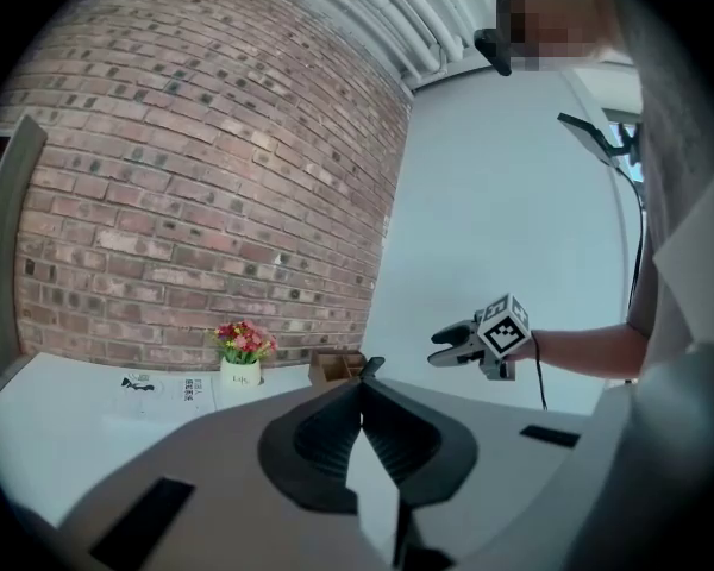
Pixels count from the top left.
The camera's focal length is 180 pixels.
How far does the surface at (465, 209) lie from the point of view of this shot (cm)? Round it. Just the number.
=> 69
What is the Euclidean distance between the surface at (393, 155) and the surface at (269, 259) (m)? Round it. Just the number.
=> 0.91
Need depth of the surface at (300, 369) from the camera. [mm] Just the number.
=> 660
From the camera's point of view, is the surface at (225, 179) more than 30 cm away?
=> yes
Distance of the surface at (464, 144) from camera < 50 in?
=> yes
